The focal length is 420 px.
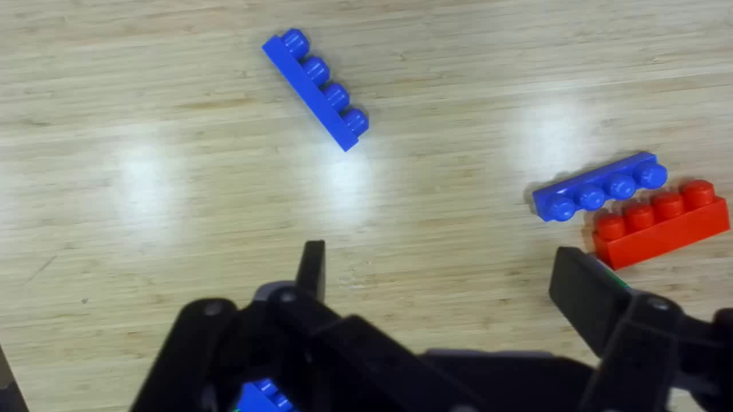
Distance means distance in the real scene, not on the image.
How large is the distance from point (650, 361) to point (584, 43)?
0.43m

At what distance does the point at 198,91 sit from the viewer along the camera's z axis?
432 mm

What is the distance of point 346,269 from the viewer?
1.651 feet

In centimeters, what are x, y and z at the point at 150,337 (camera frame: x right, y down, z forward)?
(-26.8, 16.1, 52.3)

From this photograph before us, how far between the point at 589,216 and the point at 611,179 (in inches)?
2.43

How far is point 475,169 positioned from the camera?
46.7cm

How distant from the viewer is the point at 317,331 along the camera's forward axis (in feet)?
0.31

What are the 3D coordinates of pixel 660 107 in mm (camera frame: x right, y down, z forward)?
(316, -107, 452)

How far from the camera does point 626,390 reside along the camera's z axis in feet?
0.25

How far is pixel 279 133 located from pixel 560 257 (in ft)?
1.14

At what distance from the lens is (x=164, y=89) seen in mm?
431

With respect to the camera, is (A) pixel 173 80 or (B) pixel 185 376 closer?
(B) pixel 185 376

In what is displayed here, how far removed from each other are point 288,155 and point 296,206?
0.06m

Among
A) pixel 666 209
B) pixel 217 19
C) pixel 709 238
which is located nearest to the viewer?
pixel 217 19

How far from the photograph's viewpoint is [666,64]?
0.44m

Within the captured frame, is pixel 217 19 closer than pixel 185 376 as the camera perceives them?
No

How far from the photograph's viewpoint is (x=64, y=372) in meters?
0.54

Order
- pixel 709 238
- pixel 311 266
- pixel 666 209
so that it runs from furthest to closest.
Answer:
pixel 709 238 > pixel 666 209 > pixel 311 266

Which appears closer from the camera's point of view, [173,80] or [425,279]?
[173,80]

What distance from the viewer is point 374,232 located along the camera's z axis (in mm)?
488

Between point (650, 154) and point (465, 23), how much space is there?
24.1 cm

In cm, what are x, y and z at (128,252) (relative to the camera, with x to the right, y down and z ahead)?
(-27.4, 5.1, 48.5)

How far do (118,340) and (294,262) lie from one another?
0.25 m
